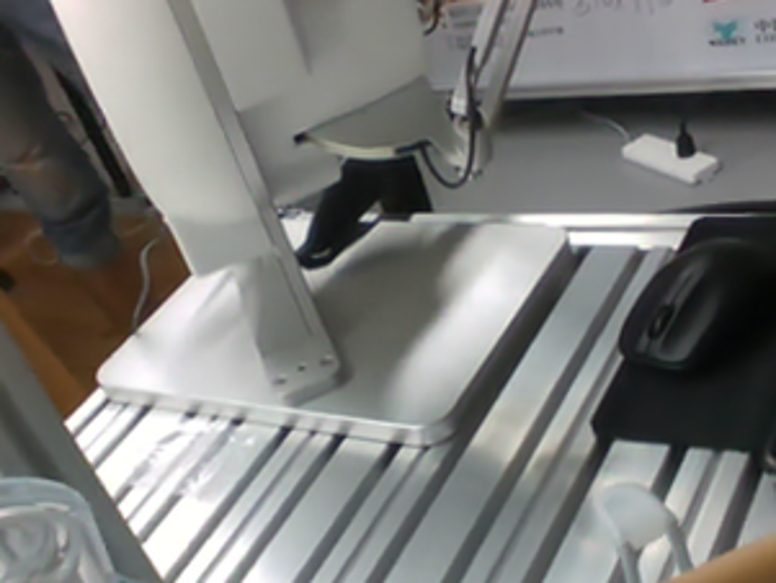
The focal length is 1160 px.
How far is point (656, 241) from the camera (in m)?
0.747
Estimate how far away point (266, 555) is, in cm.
62.2
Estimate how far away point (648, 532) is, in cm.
33.3
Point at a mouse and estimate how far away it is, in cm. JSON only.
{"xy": [715, 292], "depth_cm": 62.7}
